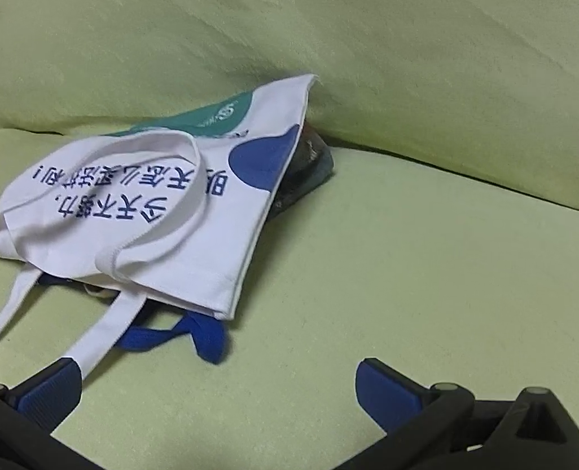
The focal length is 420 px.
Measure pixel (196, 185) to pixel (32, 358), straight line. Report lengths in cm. 22
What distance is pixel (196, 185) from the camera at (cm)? 36
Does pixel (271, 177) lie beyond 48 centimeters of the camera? No
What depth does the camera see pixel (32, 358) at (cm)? 32
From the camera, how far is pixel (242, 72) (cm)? 58
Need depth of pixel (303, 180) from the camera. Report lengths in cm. 48
